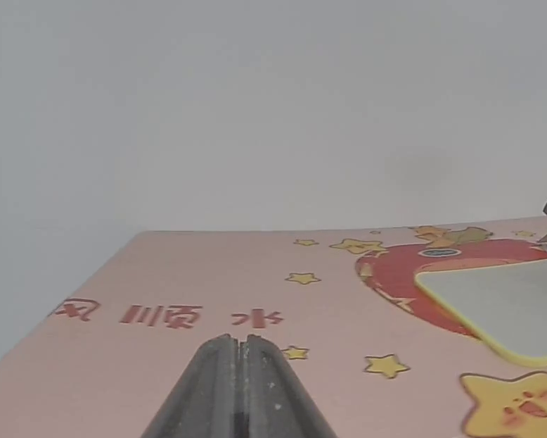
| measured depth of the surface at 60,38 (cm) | 53.7 |
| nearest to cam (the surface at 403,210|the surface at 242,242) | surface at 242,242 |
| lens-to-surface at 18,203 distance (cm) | 58.3 |
